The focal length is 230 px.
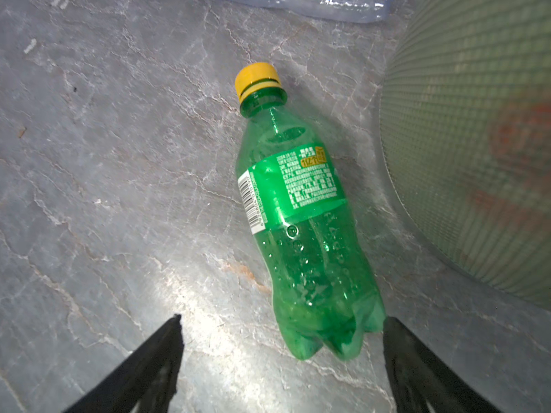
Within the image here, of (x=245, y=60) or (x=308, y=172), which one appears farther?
(x=245, y=60)

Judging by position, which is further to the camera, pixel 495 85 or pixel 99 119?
pixel 99 119

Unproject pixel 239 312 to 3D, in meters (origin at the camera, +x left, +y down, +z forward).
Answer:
(0.026, 0.072, 0.172)

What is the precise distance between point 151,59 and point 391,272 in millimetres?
256

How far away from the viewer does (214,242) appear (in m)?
0.180

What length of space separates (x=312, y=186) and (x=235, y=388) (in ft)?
0.480

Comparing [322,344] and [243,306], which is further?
[243,306]

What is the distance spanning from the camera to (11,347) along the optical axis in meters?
0.188

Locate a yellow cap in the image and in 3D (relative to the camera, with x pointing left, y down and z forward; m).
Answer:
[257, 76], at (0.011, -0.076, 0.142)

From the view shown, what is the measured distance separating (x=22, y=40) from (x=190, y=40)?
165mm

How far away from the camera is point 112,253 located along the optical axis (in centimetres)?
18.8

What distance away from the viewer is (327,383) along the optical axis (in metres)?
0.161

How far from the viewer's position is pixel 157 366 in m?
0.082

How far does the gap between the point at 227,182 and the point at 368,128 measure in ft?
0.382

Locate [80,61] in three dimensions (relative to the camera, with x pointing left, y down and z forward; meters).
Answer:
(0.176, -0.123, 0.211)

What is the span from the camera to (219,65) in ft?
0.641

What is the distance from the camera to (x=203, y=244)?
0.180m

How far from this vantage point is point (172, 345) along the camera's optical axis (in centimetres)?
9.2
